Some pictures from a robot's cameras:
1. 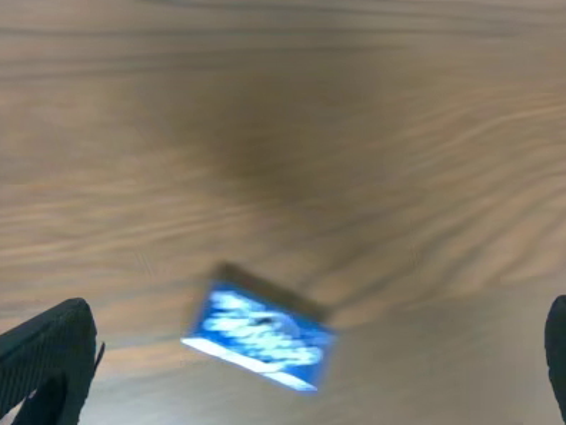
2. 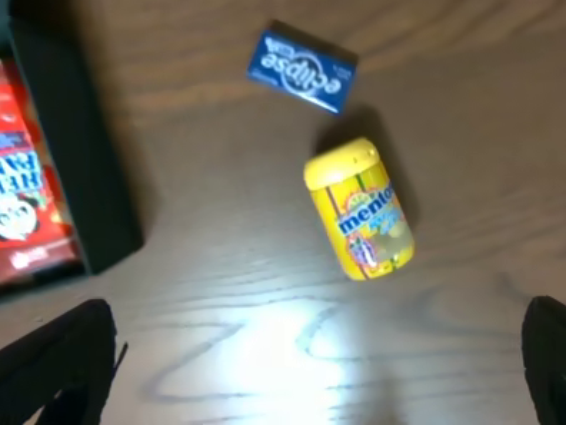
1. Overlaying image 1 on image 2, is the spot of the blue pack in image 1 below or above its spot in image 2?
below
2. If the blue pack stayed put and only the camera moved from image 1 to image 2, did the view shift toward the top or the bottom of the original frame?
the bottom
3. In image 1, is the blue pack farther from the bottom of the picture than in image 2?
no
